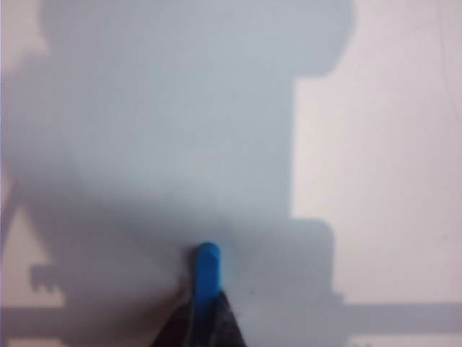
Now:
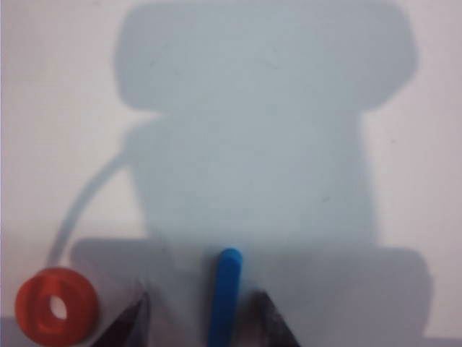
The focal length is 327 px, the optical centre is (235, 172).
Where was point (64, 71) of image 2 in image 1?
out of view
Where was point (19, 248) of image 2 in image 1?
out of view
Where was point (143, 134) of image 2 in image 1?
out of view
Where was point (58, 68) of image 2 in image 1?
out of view
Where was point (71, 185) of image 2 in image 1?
out of view
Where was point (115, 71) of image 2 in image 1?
out of view
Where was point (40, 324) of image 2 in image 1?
out of view
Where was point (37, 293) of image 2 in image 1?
out of view
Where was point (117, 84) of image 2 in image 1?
out of view
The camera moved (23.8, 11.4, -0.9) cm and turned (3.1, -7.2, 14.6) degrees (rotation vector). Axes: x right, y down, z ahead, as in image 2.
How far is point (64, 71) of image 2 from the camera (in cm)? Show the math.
Same point in image 1: out of view, so can't triangulate
Depth by eye ≈ 9.4 cm
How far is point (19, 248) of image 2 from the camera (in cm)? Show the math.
Same point in image 1: out of view, so can't triangulate
Depth by eye ≈ 10.4 cm
